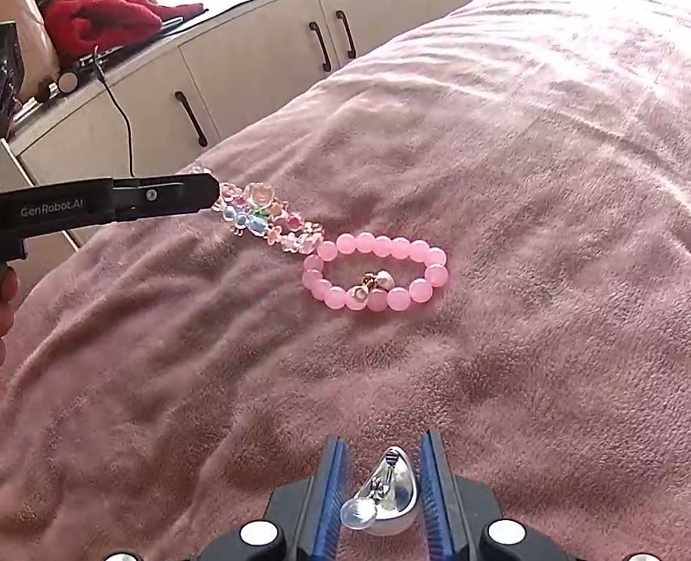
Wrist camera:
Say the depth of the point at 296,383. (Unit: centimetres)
The point at 296,383 sits about 21.4 cm away.

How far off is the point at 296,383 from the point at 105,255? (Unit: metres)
About 0.229 m, straight-line.

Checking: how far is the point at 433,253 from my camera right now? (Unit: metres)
About 0.243 m.

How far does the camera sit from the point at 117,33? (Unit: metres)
That's 0.771 m.

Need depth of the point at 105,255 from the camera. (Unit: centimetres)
Looks like 34.2 cm.

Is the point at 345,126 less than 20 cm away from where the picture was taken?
no

